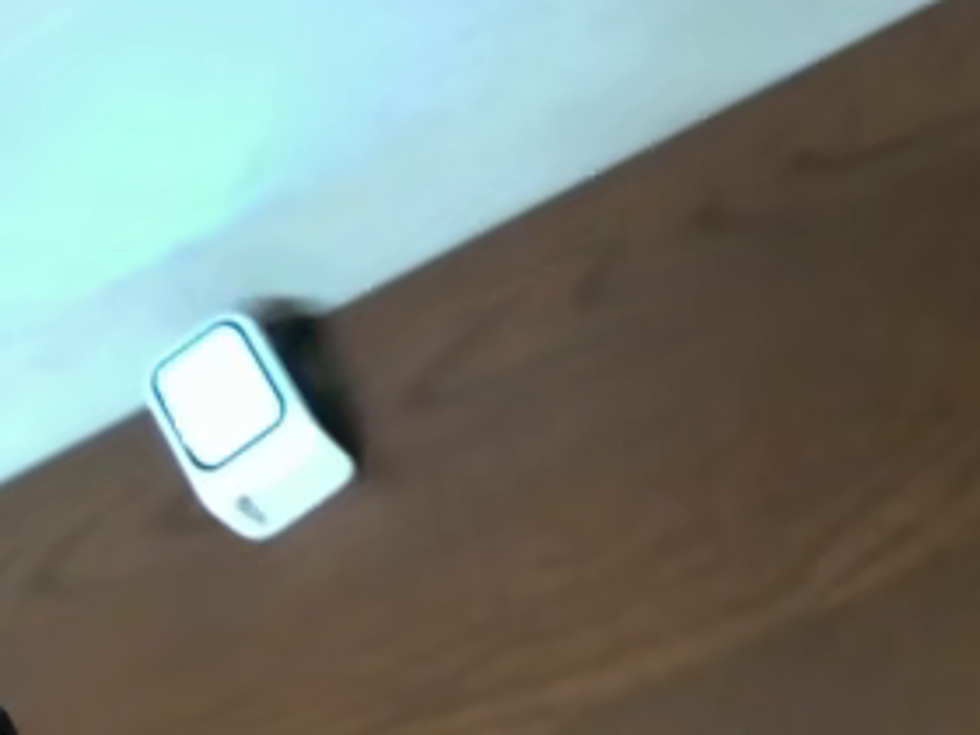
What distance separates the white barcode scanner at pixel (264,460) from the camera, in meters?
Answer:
0.710 m.
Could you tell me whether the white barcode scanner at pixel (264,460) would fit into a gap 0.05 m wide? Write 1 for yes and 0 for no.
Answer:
0
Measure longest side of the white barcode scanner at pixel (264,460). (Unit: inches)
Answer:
5.4 in.
